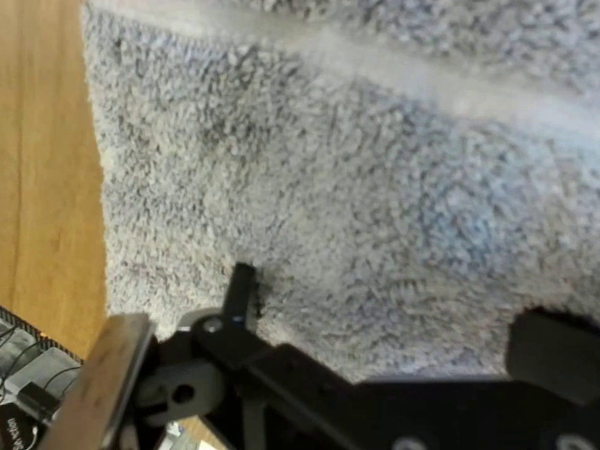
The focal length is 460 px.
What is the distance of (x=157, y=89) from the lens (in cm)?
14.7

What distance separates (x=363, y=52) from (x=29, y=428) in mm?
1347

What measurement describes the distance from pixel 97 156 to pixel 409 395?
14.2 centimetres

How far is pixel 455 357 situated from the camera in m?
0.136

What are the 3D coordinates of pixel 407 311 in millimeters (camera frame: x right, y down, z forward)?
(33, 26, 138)

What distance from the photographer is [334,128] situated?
5.01 inches

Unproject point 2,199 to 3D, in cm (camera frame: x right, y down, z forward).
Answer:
(-13.3, -1.1, 20.7)

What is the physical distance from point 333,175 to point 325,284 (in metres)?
0.037

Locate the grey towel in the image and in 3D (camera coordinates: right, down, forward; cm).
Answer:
(307, 188), at (0.2, -1.1, 13.7)

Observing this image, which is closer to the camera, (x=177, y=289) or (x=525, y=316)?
(x=525, y=316)

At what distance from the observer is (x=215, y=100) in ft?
0.455

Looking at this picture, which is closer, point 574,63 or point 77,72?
point 574,63

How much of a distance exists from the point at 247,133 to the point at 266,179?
0.015m

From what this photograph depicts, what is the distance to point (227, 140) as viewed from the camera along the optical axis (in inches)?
5.62

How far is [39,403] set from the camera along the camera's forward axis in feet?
3.885

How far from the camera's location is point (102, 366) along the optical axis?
0.316 ft

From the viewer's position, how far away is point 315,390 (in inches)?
3.32

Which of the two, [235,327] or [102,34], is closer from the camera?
[235,327]
